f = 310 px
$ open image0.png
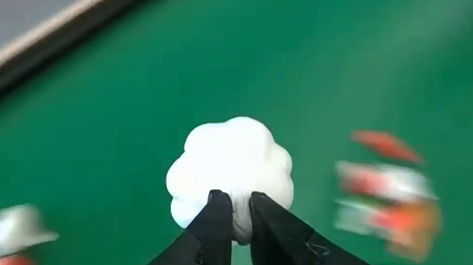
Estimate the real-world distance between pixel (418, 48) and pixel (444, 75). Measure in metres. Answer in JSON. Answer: {"answer_m": 0.047}
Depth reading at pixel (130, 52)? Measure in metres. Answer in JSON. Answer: {"answer_m": 0.329}
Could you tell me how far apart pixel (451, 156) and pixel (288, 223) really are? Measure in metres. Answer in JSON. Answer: {"answer_m": 0.378}
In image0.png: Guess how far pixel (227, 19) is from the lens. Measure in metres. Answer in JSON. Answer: {"answer_m": 0.361}
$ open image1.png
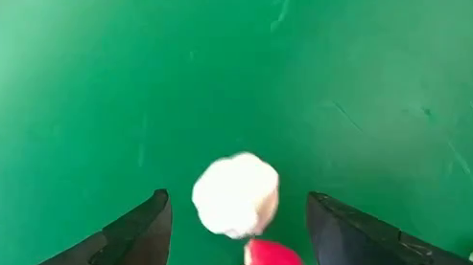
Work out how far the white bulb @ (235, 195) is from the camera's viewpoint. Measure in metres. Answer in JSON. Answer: {"answer_m": 0.141}
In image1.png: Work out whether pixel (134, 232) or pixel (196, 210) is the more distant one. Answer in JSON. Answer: {"answer": "pixel (196, 210)"}
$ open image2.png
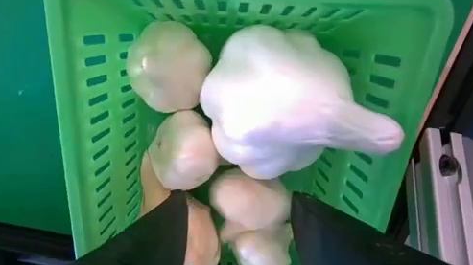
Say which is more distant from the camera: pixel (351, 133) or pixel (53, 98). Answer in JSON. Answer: {"answer": "pixel (53, 98)"}
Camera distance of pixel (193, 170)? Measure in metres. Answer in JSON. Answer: {"answer_m": 0.124}
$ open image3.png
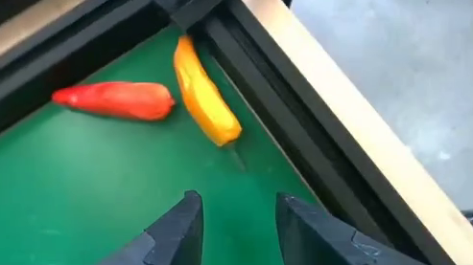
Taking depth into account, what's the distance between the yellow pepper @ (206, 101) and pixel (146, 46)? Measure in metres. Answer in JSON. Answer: {"answer_m": 0.049}
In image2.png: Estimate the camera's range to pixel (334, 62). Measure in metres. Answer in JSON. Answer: {"answer_m": 0.110}
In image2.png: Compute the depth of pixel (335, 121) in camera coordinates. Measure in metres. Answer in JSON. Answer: {"answer_m": 0.095}
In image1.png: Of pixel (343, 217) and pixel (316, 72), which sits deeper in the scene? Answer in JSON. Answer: {"answer": "pixel (316, 72)"}
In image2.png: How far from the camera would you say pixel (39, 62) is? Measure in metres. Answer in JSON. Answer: {"answer_m": 0.147}
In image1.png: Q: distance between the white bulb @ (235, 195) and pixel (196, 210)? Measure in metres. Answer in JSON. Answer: {"answer_m": 0.021}
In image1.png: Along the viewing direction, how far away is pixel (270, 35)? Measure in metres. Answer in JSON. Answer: {"answer_m": 0.155}
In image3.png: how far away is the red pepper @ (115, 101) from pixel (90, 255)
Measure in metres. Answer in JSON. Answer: {"answer_m": 0.067}
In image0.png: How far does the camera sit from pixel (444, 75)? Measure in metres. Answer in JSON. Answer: {"answer_m": 0.411}
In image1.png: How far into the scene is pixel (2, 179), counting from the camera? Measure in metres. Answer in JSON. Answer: {"answer_m": 0.152}
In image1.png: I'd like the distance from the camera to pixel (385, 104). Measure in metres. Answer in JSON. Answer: {"answer_m": 0.148}
